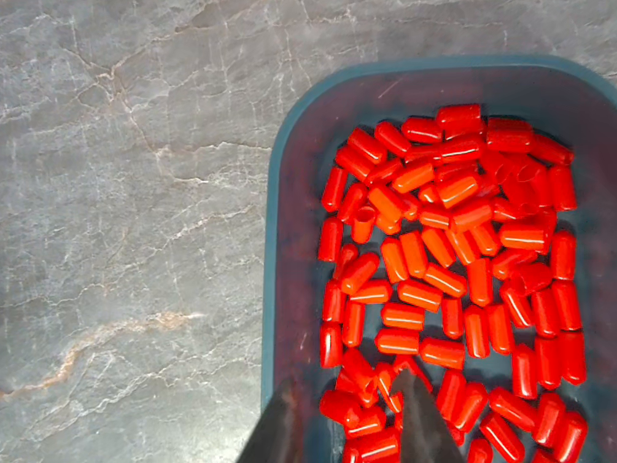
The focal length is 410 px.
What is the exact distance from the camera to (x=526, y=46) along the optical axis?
8.64 inches

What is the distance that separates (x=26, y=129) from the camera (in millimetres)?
309

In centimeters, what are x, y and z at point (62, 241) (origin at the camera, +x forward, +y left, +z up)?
(30.2, 16.5, -0.3)

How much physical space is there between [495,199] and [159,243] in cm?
21.0

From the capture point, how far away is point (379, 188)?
0.226 meters

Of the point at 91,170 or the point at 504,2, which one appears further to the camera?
the point at 91,170

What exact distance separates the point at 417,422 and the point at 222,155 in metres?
0.217

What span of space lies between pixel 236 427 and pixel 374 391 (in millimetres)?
89

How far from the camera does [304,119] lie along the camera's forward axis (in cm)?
19.2

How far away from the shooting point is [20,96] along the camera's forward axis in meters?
0.310

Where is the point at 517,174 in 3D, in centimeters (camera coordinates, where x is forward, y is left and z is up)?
(20.6, -11.0, 2.8)

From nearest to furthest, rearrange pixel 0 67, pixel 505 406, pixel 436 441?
pixel 436 441 → pixel 505 406 → pixel 0 67

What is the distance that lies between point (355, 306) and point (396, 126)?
0.100 meters

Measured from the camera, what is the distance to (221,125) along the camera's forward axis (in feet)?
0.886

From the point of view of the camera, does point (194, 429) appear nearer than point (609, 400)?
No

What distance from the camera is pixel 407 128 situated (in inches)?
8.91

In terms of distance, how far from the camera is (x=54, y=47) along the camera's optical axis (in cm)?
30.3

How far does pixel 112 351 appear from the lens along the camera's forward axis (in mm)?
293

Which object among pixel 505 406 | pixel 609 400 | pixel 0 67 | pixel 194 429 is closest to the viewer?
pixel 609 400

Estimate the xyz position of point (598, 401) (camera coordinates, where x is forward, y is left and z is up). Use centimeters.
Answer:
(20.6, -14.5, -7.7)

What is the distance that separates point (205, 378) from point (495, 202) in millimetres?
198

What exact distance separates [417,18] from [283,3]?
88mm

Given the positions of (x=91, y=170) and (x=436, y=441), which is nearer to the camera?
(x=436, y=441)
